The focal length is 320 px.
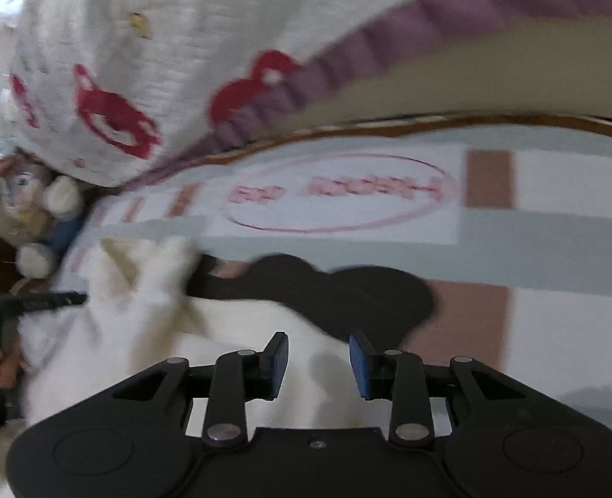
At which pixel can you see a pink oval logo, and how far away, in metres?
(341, 193), 0.302 metres

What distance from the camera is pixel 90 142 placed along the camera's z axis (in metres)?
0.599

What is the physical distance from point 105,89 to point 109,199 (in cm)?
40.7

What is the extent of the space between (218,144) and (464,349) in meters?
0.434

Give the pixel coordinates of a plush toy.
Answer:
[42,215]

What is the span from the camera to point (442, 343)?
0.185m

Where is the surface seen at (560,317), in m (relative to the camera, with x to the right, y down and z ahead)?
(0.158, 0.040, 0.149)

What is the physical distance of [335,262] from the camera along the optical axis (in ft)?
0.866

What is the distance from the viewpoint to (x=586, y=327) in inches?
5.35

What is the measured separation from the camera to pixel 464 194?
23.3cm

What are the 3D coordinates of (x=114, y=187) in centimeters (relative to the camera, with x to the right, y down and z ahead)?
(-51.0, -17.1, 73.7)

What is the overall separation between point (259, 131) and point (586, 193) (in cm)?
37.9

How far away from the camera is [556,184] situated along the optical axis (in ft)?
0.625

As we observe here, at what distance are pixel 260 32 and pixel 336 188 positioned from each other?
0.183 metres

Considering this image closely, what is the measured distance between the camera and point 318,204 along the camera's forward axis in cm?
31.0

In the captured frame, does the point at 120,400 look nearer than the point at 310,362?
Yes

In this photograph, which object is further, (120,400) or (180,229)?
(180,229)

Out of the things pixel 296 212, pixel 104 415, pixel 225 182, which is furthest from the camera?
pixel 225 182

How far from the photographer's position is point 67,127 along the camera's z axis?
57.3 centimetres
